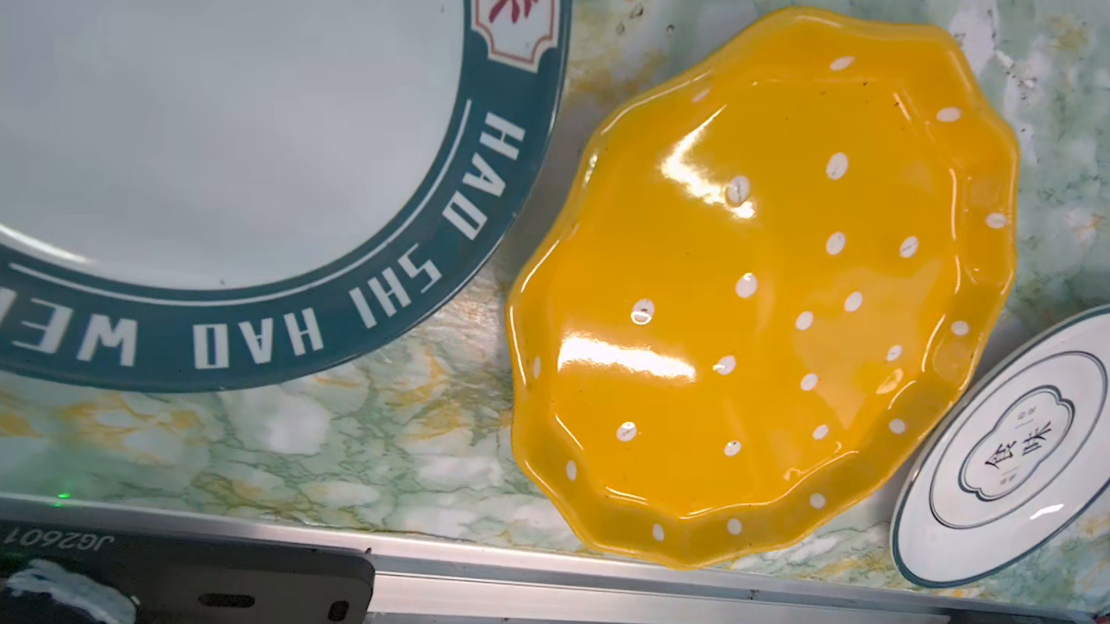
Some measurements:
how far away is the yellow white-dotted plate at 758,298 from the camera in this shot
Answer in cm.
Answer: I'd say 19.4 centimeters.
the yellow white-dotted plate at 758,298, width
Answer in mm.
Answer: Just about 190 millimeters.
